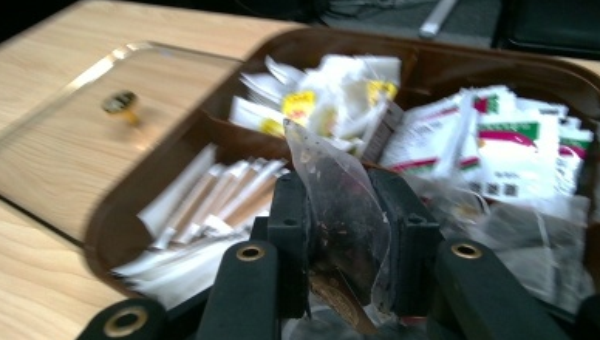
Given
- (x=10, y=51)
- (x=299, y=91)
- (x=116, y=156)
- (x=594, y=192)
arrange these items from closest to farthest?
(x=594, y=192), (x=299, y=91), (x=116, y=156), (x=10, y=51)

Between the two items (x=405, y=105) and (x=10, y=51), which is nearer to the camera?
(x=405, y=105)

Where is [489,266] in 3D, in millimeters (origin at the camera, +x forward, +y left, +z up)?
(62, -36, -18)

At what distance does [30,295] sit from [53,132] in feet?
0.635

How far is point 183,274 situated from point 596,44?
931mm

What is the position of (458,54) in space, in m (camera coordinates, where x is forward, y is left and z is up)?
(0.260, -0.125, 0.091)

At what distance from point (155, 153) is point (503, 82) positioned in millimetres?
260

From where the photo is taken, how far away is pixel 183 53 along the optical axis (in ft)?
1.426

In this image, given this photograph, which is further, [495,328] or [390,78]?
[390,78]

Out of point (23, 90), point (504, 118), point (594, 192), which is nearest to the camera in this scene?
point (594, 192)

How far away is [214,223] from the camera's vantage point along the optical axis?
0.209m

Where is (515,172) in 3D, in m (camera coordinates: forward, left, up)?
(0.190, -0.125, -0.001)

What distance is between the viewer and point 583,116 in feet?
0.705

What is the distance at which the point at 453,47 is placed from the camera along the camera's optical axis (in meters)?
0.262

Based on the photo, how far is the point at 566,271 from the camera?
150mm

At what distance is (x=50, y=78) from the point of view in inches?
17.53

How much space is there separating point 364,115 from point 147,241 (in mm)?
172

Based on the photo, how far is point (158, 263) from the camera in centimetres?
19.8

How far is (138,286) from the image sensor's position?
0.617 ft

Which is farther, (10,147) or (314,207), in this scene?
(10,147)

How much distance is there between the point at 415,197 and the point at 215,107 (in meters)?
0.205

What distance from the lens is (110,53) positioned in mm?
465

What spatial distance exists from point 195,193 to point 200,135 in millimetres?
48
